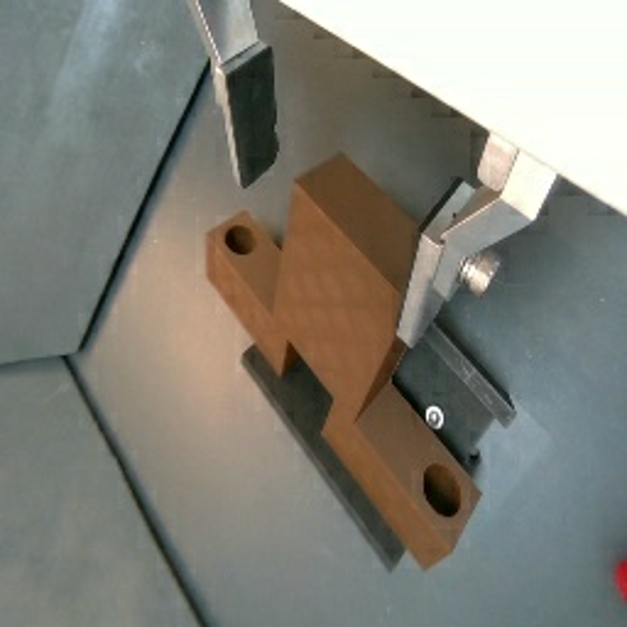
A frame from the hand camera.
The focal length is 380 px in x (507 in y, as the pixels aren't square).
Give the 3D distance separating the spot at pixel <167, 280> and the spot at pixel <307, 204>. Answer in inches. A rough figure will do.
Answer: 7 inches
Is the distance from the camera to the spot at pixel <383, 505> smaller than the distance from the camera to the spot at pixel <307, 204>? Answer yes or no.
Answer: no
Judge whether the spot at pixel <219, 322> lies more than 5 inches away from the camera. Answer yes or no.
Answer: yes
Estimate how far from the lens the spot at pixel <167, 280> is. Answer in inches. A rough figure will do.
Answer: 12 inches
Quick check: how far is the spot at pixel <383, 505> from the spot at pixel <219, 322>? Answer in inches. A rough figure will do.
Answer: 6 inches
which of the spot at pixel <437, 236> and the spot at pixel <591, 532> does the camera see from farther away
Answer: the spot at pixel <591, 532>
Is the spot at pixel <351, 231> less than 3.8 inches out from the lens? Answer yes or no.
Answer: no
